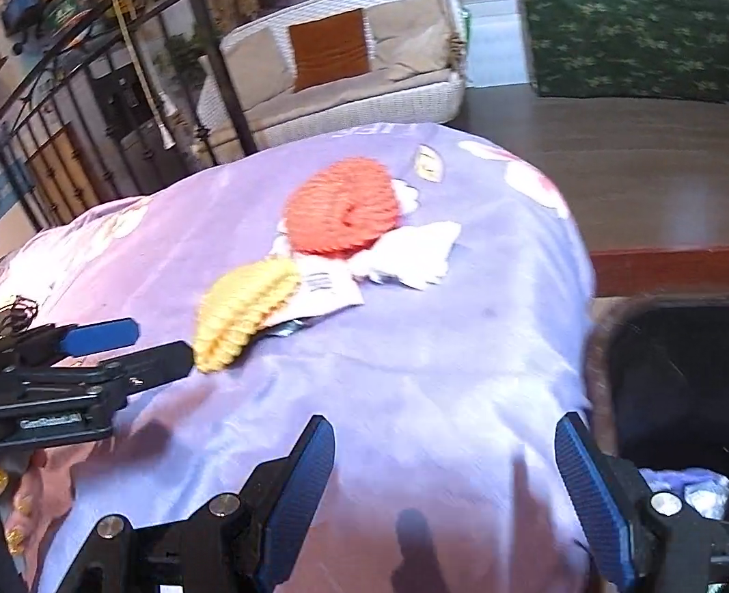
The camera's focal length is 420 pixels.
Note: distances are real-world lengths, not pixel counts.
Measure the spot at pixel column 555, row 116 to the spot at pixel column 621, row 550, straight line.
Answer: A straight line from the spot at pixel column 555, row 116 to the spot at pixel column 621, row 550 would be 2.0 m long.
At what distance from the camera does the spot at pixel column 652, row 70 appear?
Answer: The estimated depth of the spot at pixel column 652, row 70 from the camera is 1.5 m.
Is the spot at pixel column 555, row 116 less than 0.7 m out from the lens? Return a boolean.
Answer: False
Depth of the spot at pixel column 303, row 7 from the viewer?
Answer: In camera coordinates, the spot at pixel column 303, row 7 has a depth of 1.6 m.
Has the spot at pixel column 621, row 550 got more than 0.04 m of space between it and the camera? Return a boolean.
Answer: True
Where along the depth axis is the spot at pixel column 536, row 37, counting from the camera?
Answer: The z-distance from the camera to the spot at pixel column 536, row 37 is 1.7 m.
